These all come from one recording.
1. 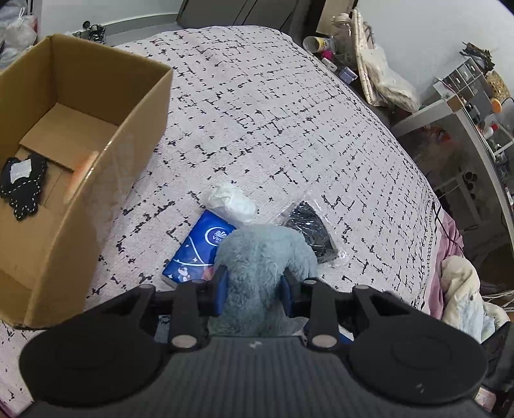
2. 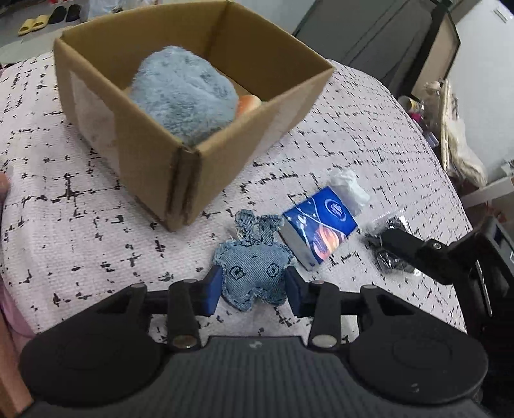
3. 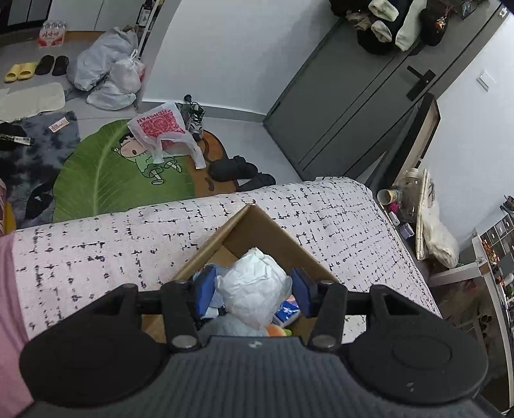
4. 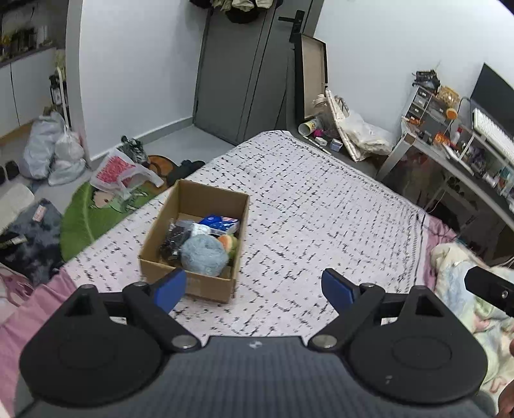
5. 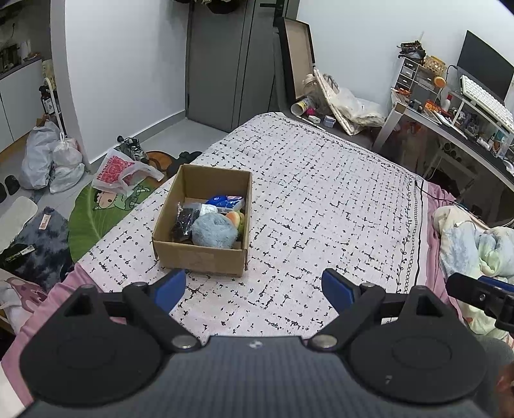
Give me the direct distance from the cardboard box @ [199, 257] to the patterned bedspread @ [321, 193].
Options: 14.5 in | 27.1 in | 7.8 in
14.5 in

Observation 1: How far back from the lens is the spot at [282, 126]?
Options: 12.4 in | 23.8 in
12.4 in

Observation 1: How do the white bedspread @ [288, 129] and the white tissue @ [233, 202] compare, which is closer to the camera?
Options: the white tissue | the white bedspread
the white tissue

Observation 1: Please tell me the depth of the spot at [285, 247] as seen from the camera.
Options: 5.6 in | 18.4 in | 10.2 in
5.6 in

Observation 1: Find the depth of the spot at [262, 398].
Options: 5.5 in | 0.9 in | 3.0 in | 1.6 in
1.6 in

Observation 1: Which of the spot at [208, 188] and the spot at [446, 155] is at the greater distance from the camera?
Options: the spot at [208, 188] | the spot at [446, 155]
the spot at [446, 155]

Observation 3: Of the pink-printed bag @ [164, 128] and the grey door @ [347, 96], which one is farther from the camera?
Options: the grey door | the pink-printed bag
the grey door

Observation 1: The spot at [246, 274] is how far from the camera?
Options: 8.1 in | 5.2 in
5.2 in

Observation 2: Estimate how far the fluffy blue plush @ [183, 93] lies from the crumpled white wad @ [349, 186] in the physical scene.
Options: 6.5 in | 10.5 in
6.5 in

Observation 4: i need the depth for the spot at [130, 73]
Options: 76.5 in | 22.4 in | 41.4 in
41.4 in

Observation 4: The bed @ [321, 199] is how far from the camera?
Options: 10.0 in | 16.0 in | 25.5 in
25.5 in

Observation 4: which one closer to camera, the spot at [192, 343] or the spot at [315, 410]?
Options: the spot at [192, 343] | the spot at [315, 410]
the spot at [315, 410]

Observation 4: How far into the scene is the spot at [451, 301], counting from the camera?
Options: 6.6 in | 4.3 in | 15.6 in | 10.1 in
15.6 in

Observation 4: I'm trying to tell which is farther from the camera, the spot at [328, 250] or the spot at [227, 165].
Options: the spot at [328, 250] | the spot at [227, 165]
the spot at [227, 165]

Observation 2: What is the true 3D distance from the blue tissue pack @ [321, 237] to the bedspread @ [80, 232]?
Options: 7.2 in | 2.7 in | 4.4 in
7.2 in

